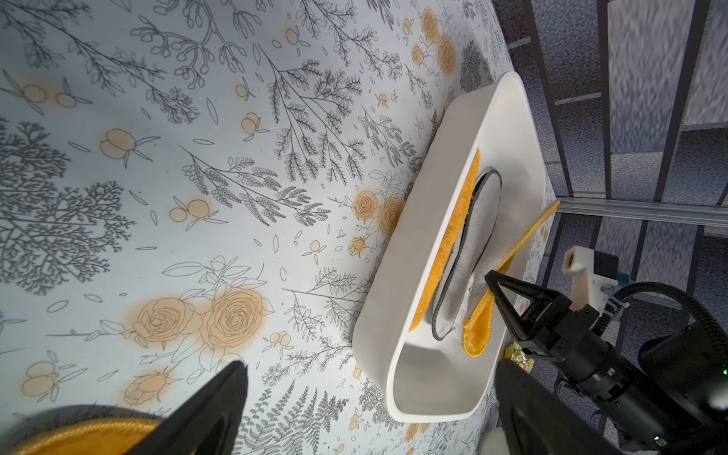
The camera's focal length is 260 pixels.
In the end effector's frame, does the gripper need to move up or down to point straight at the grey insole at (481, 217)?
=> Down.
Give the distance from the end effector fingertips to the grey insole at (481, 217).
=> Roughly 0.344 m.
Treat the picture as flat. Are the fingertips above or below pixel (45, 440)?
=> Above.
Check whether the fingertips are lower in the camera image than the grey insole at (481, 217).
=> Yes.
